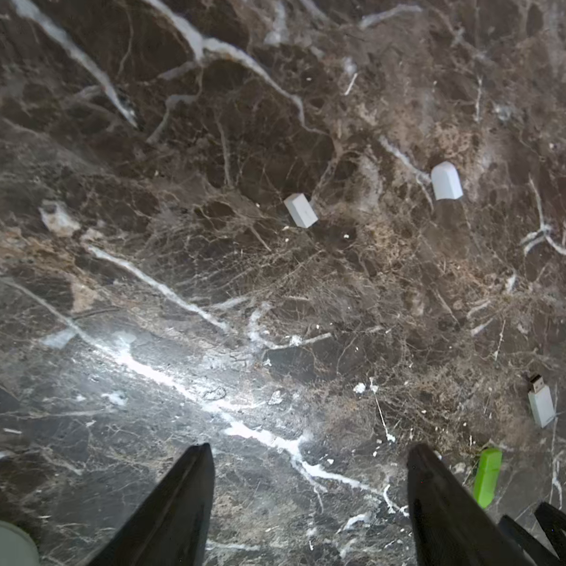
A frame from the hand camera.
In the camera view, does sliding the larger loose cap at [446, 181] toward the small loose cap at [299, 211] mean moving it left or right?
left
If the larger loose cap at [446, 181] is towed to the left on screen, is it being pulled toward the small loose cap at [299, 211]?
yes
